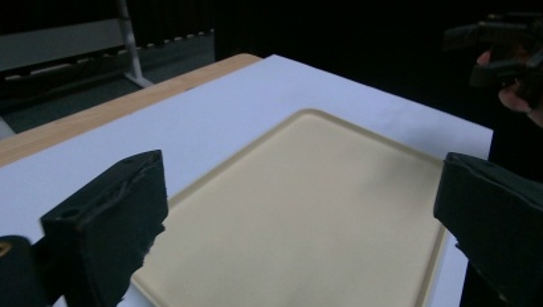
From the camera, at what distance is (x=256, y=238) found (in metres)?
0.295

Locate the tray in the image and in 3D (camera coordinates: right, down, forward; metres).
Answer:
(305,192), at (0.042, 0.048, 0.354)

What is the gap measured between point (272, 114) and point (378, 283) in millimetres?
311

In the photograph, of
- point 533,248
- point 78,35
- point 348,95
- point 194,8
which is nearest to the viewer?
point 533,248

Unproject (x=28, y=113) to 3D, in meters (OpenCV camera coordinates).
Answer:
(-1.205, -0.201, 1.413)

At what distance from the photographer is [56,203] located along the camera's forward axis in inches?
12.13

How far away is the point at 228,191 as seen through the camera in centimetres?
34.2

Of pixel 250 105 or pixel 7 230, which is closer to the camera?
pixel 7 230

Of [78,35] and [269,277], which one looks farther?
[78,35]

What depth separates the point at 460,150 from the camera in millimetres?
460

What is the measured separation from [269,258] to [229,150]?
6.98 inches

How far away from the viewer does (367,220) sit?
1.075 feet

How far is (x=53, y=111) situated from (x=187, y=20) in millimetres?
1232

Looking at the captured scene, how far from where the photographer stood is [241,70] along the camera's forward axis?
63.0 cm

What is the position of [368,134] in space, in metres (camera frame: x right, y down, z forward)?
(0.156, -0.031, 0.458)

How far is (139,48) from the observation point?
2060mm

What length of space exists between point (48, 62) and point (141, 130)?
1.852m

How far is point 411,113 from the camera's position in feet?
1.782
